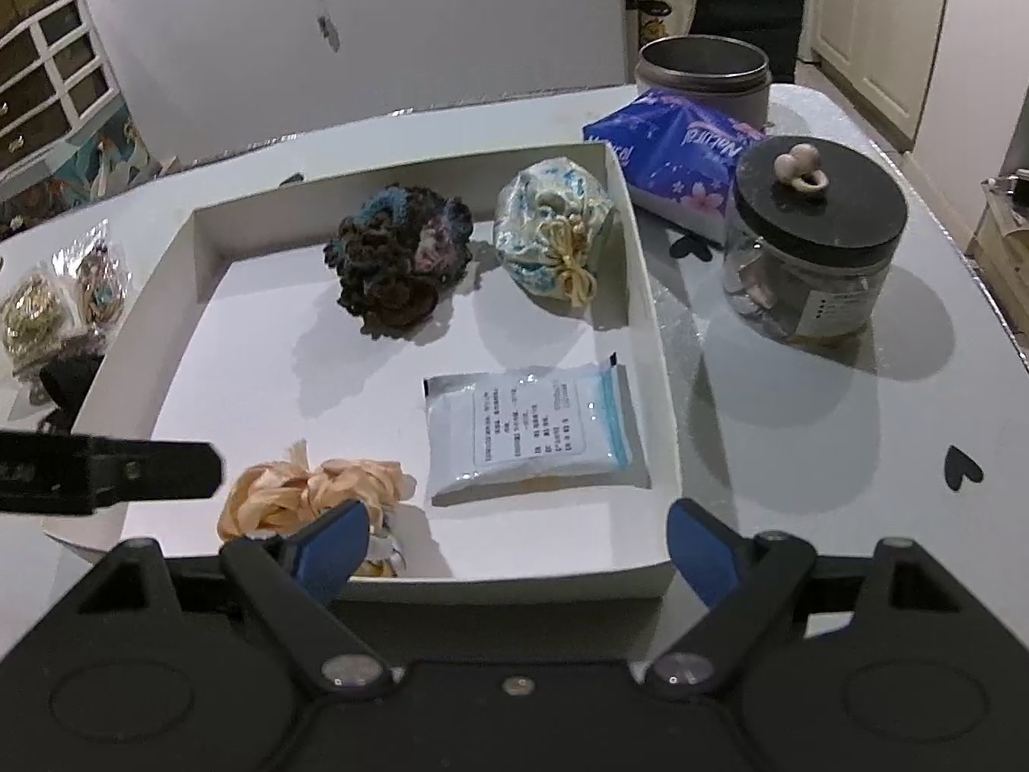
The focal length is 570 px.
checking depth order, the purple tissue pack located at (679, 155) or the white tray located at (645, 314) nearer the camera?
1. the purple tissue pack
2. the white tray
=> 2. the white tray
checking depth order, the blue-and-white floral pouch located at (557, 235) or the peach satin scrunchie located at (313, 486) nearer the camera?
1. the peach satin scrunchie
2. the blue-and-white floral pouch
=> 1. the peach satin scrunchie
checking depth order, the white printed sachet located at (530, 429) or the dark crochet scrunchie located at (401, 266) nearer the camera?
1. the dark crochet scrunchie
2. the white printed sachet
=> 2. the white printed sachet
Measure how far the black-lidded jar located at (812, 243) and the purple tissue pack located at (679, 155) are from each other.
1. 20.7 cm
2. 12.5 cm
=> 2. 12.5 cm
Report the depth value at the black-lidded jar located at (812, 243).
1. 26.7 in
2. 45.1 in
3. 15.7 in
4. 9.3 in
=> 4. 9.3 in
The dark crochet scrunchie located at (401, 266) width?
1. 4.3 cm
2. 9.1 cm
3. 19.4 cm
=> 2. 9.1 cm
